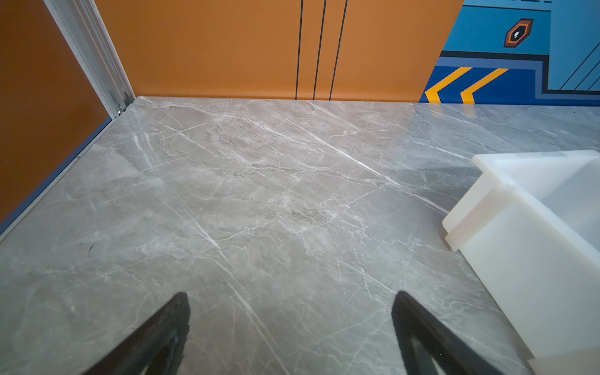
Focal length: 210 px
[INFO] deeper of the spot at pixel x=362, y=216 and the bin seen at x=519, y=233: The spot at pixel x=362, y=216
